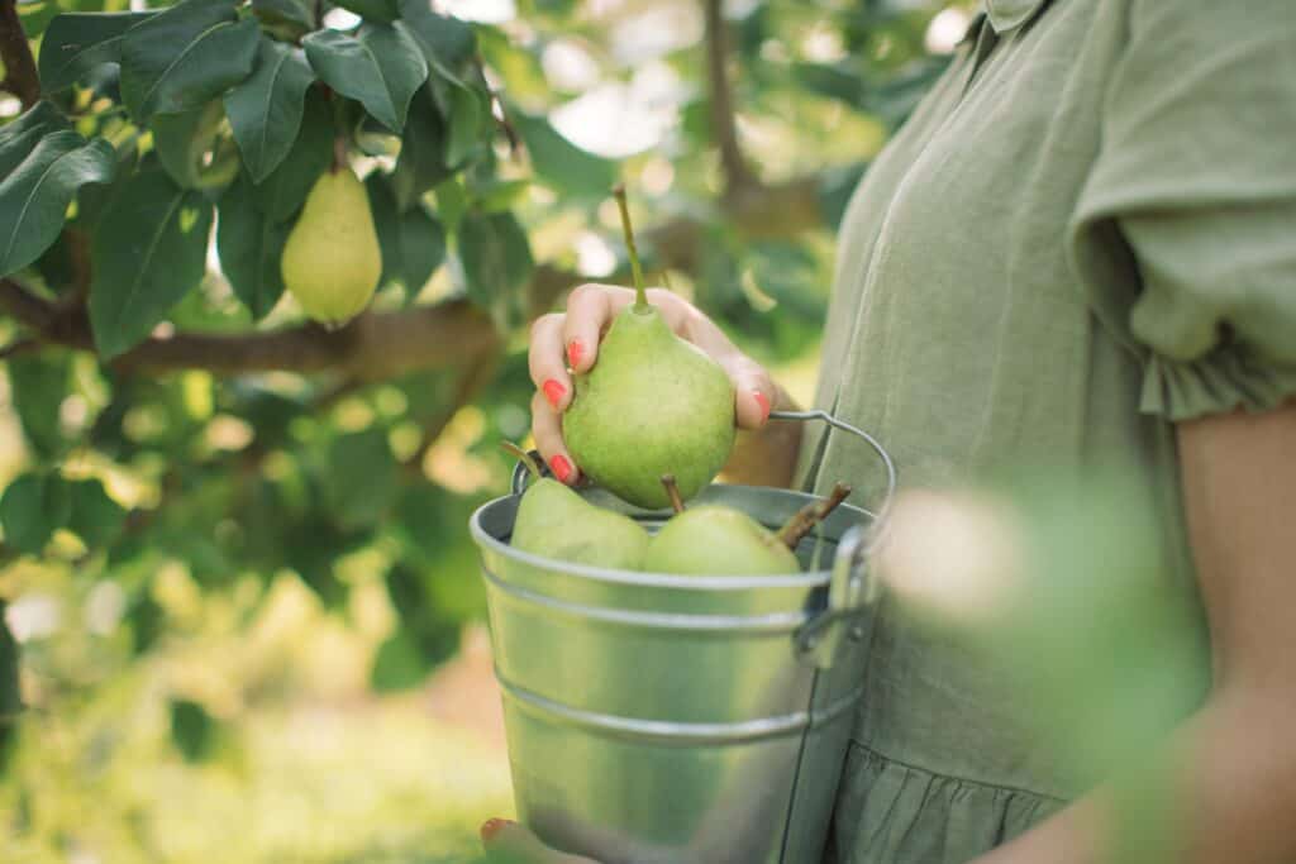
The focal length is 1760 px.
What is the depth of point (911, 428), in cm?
76.4
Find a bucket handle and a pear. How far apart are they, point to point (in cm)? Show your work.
Bucket handle: pixel (797, 416), depth ~ 78.7 cm
Pear: pixel (648, 406), depth ~ 76.7 cm
Offset across the image ~ 6.7 cm
Depth offset = 78.7 - 76.7 = 2.0 cm
Straight-line distance = sqrt(offset across the image**2 + depth offset**2) = sqrt(6.7**2 + 2.0**2) = 7.0 cm
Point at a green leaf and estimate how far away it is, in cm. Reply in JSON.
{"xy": [144, 259], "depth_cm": 93.0}
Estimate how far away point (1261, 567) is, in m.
0.658
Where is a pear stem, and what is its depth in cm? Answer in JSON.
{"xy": [632, 249], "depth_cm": 77.5}
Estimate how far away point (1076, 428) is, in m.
0.712
